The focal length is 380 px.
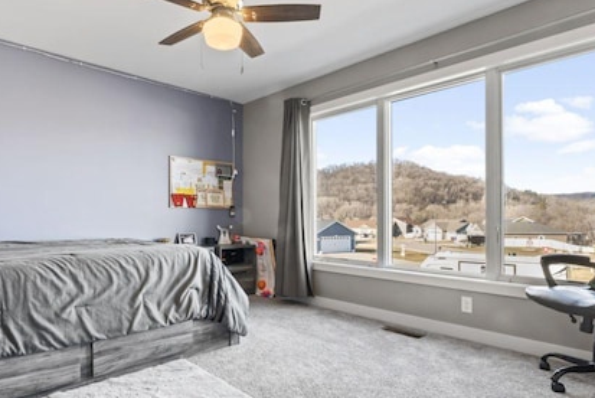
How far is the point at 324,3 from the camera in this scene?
286 cm

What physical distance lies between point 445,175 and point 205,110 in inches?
114

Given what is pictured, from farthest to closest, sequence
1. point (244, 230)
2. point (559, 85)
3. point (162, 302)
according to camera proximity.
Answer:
point (244, 230) → point (559, 85) → point (162, 302)

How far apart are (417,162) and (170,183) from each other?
8.70 feet

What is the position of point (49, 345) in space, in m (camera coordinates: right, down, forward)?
(-1.30, 0.77, 1.86)

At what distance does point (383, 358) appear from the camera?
8.48ft

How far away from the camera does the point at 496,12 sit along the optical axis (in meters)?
3.07

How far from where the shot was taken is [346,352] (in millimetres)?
2677

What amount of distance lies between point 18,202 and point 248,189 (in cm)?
256

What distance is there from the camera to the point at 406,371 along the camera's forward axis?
2.37m

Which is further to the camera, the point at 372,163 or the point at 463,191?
the point at 372,163

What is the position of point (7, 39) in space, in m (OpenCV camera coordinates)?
(-2.48, -1.35, 3.16)

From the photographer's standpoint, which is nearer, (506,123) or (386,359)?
(386,359)

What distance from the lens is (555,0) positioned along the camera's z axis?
9.26 ft

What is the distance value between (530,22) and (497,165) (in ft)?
3.27

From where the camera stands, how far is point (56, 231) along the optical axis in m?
3.42

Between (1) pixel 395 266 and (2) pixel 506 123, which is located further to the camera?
(1) pixel 395 266

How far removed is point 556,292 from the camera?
224 centimetres

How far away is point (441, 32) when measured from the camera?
132 inches

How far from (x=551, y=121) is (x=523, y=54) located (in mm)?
514

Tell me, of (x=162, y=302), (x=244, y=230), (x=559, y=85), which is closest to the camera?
(x=162, y=302)

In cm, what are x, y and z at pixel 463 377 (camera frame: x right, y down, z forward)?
(97, 107, 231)

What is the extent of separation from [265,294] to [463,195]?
2.38m
